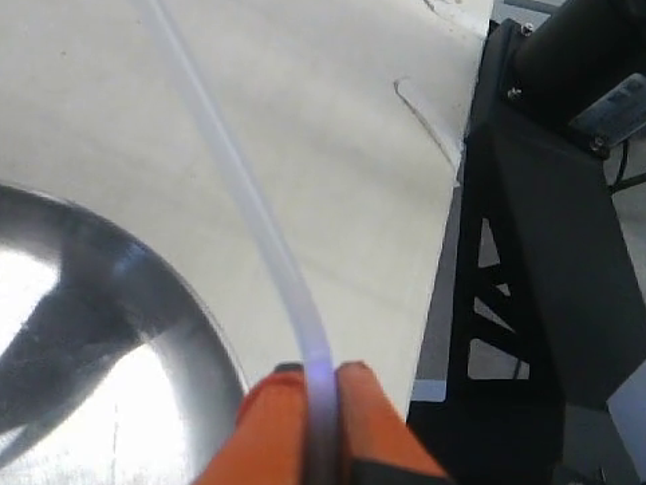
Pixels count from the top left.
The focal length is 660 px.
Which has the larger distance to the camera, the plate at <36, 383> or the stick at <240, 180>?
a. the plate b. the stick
b.
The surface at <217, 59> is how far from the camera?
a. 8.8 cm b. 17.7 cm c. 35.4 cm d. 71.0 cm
c.
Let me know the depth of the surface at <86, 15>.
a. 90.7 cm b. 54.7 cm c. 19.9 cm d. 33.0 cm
d.
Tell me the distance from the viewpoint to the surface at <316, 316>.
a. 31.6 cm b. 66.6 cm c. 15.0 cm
a.
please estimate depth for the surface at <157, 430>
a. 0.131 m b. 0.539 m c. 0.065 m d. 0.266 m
d.
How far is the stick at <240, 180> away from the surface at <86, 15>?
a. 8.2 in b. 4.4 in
b.
